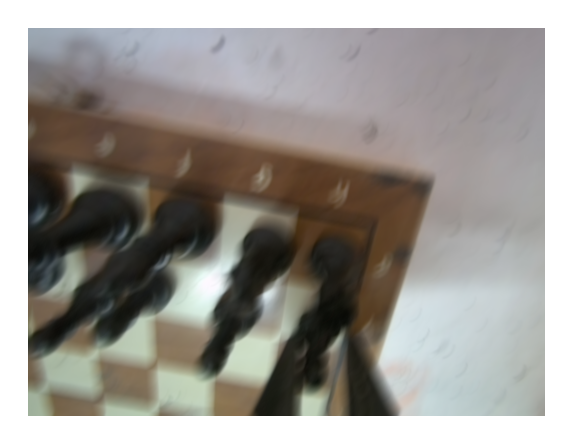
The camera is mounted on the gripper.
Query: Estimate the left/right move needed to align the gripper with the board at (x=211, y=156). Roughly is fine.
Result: 3 cm left
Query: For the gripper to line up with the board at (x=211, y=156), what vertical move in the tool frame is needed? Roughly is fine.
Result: 6 cm up
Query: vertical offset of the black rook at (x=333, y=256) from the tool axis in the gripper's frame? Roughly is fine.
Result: 4 cm up
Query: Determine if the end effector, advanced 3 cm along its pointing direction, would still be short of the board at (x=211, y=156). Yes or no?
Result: no
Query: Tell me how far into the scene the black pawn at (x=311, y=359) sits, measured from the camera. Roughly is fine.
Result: about 8 cm
